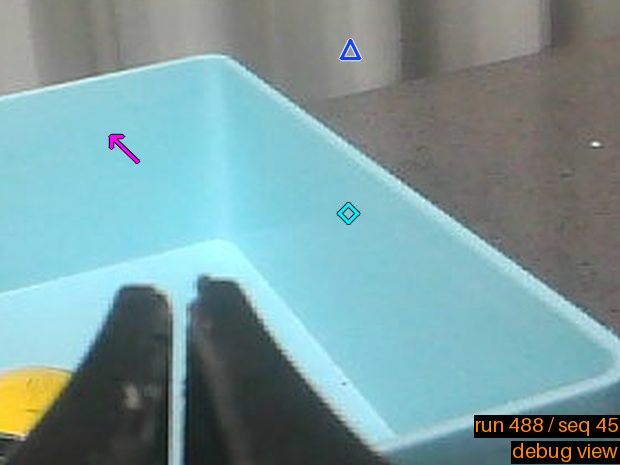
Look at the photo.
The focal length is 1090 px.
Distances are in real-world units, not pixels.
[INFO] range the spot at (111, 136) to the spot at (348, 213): 0.146 meters
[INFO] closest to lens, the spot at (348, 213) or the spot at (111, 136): The spot at (348, 213)
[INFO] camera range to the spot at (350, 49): 0.770 meters
